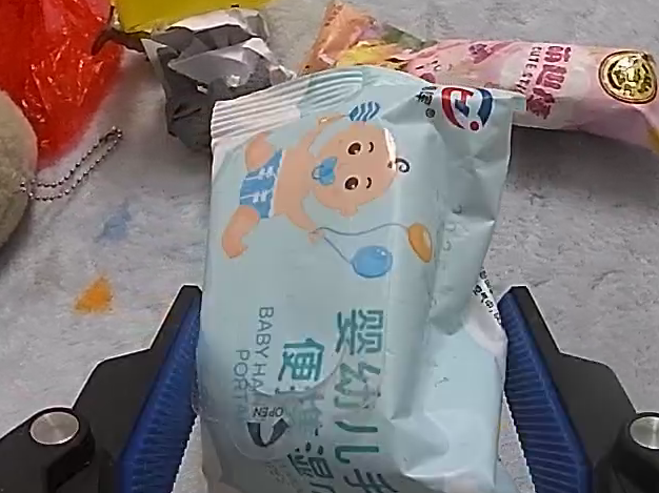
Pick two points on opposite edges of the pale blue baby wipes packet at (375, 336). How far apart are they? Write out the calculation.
Physical span ≈ 5.2 cm
Edges: (199, 343), (502, 331)
Apparent span = √((502 - 199)² + (343 - 331)²) = 303 px
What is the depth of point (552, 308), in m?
0.168
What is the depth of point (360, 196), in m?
0.108
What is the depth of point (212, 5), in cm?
22.8
